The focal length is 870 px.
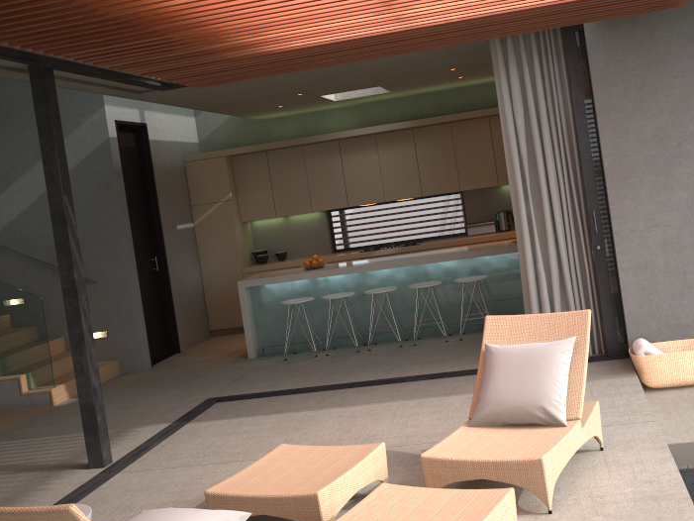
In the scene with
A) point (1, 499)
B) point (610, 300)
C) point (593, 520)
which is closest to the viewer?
point (593, 520)

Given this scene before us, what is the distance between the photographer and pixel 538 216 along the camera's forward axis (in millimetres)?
7737

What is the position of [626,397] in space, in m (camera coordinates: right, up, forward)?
(2.00, -0.98, 6.22)

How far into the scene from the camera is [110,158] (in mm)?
10387

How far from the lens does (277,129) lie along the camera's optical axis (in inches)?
498

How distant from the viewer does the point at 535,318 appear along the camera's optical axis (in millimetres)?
5418

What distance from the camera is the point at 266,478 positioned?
4.84 m

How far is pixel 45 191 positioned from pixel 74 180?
0.40 meters

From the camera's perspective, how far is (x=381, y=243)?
12.6 m

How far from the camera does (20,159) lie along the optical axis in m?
10.6

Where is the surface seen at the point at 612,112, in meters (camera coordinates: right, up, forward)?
(2.18, 1.22, 7.02)

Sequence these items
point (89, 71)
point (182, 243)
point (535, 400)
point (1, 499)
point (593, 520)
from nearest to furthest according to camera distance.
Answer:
point (593, 520) → point (535, 400) → point (1, 499) → point (89, 71) → point (182, 243)

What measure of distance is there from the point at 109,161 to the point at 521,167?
16.7 ft

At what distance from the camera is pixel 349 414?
7.04 meters

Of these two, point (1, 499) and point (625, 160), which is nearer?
point (1, 499)

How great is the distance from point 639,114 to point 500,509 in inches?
166

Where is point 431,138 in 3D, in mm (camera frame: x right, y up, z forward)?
(1143, 1662, 11773)

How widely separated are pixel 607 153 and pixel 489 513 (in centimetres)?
411

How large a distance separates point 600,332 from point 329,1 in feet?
13.8

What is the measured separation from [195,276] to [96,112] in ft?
9.40

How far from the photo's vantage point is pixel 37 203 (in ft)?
35.0

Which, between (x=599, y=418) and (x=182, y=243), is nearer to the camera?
(x=599, y=418)
